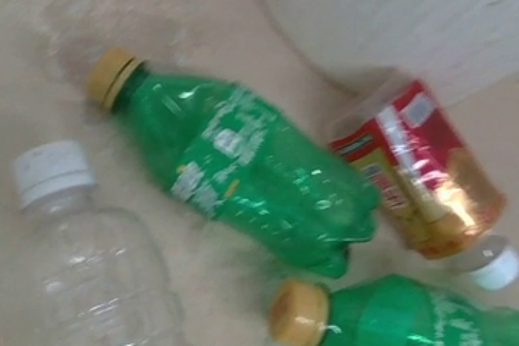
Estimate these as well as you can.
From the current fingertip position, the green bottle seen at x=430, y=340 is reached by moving 79mm to the right, 130mm down and 112mm forward.
